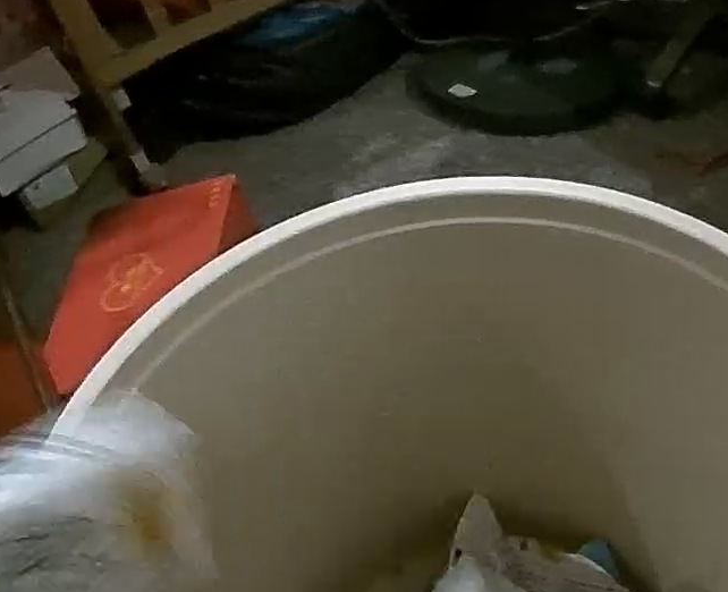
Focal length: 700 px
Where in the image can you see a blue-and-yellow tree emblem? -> I'd need a view that shows the blue-and-yellow tree emblem, and this one doesn't.
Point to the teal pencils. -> I can't tell, because I don't see any teal pencils.
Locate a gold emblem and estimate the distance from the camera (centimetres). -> (143, 278), 77.2 cm
